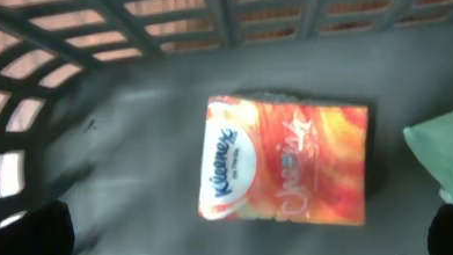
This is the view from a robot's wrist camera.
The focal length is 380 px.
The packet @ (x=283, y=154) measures 70 mm across.
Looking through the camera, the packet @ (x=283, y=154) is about 164 mm away.
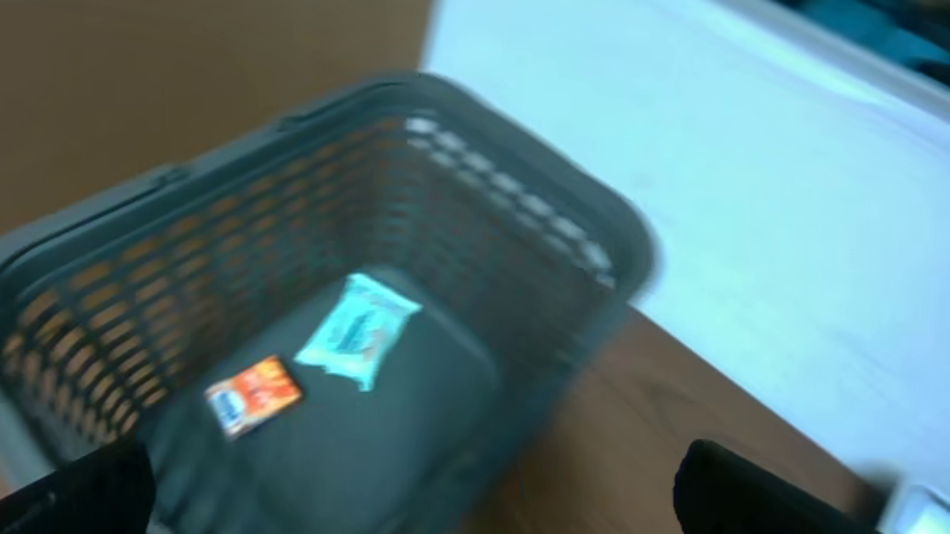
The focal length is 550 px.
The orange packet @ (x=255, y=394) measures 73 mm across.
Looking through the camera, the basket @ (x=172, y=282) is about 437 mm away.
